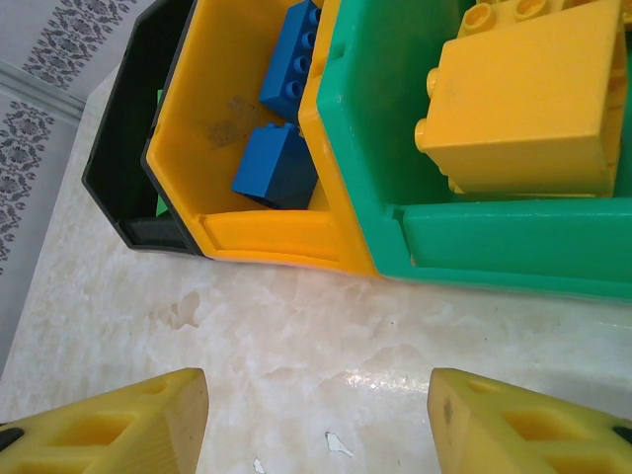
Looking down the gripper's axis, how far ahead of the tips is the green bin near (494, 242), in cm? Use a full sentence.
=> The approach-axis offset between the TCP and the green bin near (494, 242) is 2.8 centimetres.
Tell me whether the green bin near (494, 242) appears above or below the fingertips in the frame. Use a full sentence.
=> In the frame, the green bin near (494, 242) is above the fingertips.
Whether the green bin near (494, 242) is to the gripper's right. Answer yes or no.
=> Yes
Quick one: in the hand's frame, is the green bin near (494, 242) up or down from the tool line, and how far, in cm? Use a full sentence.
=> The up/down move of the end effector in its own frame that lines it up with the green bin near (494, 242) is 2.5 centimetres up.
